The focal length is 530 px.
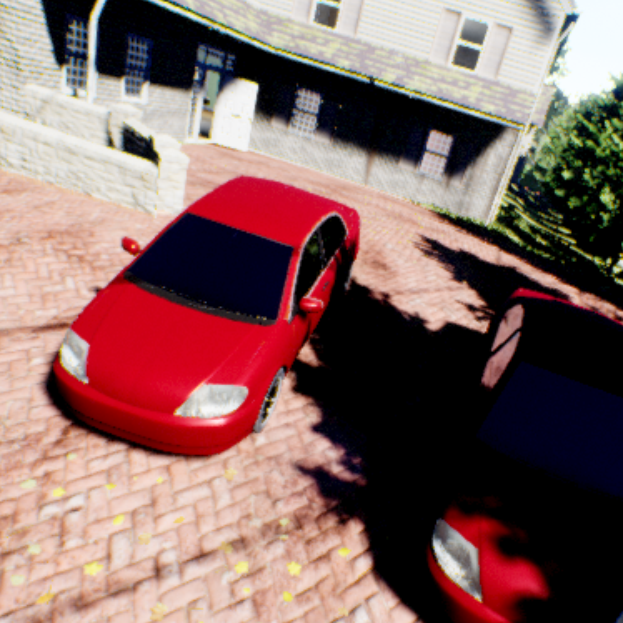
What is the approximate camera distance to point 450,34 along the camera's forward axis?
712 inches

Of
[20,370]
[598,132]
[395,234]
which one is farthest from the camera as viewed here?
[598,132]

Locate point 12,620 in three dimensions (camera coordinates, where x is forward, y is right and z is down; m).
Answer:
(3.69, -1.99, 2.09)

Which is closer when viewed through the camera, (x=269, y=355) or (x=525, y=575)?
(x=525, y=575)

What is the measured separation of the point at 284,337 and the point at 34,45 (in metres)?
10.3

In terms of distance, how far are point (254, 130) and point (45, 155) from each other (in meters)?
12.7

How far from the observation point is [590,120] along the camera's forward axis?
47152mm

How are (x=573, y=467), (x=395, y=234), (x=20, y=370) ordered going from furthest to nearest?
1. (x=395, y=234)
2. (x=20, y=370)
3. (x=573, y=467)

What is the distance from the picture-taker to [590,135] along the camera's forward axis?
1482 inches

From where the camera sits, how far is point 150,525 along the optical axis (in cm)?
447

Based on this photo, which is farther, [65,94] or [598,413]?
[65,94]

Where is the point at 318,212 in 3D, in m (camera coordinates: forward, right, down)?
(6.72, 0.13, -1.18)

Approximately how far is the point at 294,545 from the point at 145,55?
48.2 feet

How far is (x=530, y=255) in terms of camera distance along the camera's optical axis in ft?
47.4

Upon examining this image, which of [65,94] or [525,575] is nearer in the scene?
[525,575]

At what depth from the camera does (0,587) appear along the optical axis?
389 cm

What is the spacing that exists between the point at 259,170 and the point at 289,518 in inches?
546

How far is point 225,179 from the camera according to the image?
44.7 ft

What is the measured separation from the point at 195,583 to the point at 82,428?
1996 millimetres

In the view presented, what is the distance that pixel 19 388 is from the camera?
5.62 meters

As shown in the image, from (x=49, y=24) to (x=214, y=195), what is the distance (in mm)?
8538

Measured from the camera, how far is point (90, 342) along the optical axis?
5.00 metres

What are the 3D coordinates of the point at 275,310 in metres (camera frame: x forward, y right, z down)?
(5.50, -0.33, 0.02)
